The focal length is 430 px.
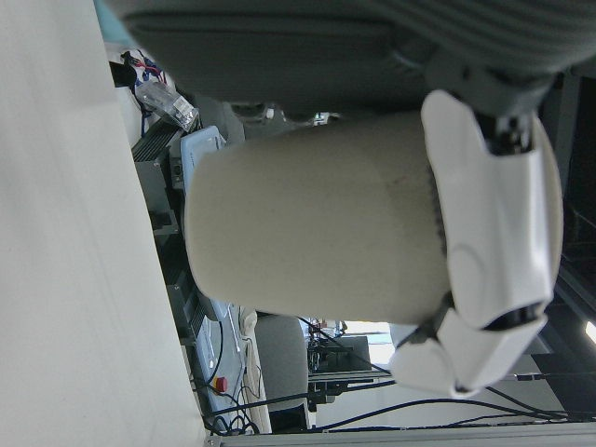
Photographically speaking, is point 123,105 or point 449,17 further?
point 123,105

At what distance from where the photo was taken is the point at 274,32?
73mm

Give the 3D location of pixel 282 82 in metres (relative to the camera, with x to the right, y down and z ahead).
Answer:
(-0.003, -0.028, 0.085)

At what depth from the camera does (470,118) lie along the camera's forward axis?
2.89 inches

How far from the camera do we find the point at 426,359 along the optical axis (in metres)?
0.104

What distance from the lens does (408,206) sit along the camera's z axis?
0.331 ft

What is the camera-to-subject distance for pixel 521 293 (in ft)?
0.261

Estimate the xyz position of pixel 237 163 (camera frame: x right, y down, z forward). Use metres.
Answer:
(-0.018, -0.017, 0.122)

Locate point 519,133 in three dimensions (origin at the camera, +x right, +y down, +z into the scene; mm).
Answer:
(38, -15, 74)

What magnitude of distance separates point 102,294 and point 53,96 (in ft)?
0.580

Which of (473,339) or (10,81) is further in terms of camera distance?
(10,81)

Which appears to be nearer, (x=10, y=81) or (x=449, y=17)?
(x=449, y=17)

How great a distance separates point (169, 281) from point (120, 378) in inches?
8.86

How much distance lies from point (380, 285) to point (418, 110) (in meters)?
0.043

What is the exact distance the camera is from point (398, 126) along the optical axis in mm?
107

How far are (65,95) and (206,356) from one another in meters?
0.561

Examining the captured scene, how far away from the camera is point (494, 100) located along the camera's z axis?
0.230 ft

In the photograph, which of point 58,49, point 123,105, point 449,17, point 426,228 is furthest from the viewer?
point 123,105

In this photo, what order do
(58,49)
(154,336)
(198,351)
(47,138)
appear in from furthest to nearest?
(198,351) → (154,336) → (58,49) → (47,138)

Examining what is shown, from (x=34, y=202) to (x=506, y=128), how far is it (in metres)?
0.336

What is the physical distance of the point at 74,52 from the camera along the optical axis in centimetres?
38.1

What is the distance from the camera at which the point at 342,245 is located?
0.105m
